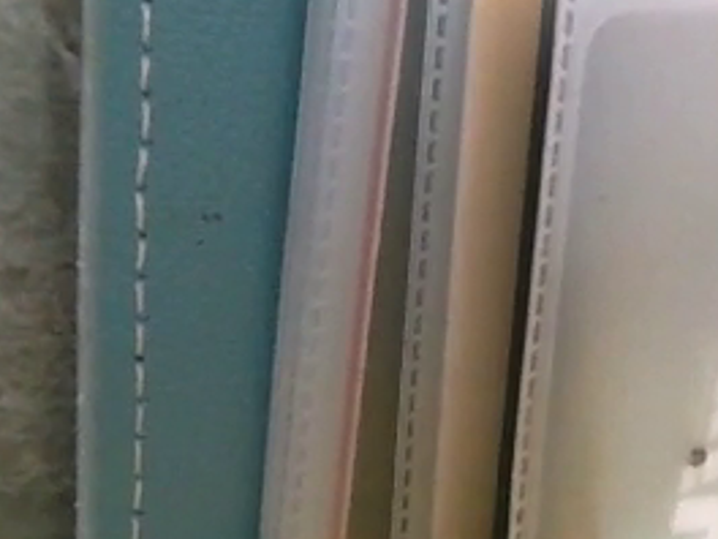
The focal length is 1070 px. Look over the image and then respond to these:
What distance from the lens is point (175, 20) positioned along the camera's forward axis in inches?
2.82

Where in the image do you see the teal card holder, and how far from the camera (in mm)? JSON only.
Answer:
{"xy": [191, 183], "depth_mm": 75}

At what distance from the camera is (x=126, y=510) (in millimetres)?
81

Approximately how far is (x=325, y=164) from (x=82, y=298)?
0.062 ft

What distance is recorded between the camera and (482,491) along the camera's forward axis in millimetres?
85

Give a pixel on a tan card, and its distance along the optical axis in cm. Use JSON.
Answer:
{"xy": [490, 322], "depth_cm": 8.1}

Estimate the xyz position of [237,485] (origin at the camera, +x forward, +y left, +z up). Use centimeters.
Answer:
(8.3, 0.9, -1.6)

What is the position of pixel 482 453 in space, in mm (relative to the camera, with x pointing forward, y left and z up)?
(84, -10, -15)

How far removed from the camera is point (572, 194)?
79mm

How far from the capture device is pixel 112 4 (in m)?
0.07

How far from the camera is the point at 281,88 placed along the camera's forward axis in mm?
75

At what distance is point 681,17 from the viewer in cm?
8.0

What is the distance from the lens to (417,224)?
3.04 inches

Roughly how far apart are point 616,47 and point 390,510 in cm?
4.0

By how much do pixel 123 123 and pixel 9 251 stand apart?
0.46 inches

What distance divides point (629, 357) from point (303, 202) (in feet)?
0.10
